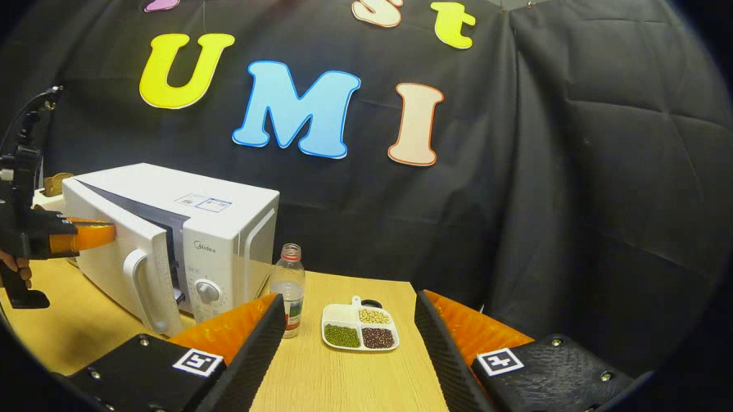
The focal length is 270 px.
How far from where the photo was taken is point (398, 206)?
77.5cm

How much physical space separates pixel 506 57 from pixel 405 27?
1.211ft

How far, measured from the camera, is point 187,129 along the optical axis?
648mm

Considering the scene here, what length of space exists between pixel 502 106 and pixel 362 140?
0.47m

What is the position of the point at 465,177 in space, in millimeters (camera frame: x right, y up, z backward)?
(301, 94, -753)

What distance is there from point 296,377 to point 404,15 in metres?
1.11

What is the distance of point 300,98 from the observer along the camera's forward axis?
68.2 centimetres

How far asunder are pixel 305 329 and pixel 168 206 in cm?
35.0

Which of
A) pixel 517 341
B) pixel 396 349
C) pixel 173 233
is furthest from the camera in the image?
pixel 396 349

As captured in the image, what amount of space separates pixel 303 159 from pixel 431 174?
380mm

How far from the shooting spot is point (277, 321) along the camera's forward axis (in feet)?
0.40

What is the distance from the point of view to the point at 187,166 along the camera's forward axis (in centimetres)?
68.0

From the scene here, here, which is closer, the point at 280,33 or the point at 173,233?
the point at 173,233

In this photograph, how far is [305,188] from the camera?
2.440ft

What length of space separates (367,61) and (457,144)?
0.40m

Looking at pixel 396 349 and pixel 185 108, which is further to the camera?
pixel 185 108

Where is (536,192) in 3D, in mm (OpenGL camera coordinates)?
(465, 32, -609)

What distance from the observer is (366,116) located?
71.8 centimetres

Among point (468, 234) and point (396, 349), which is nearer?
point (396, 349)

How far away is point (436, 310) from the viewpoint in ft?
0.41

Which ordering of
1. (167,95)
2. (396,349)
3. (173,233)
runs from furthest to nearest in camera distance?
1. (167,95)
2. (396,349)
3. (173,233)

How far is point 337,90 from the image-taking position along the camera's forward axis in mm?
689

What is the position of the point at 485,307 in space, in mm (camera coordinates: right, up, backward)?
(365, -355, -694)
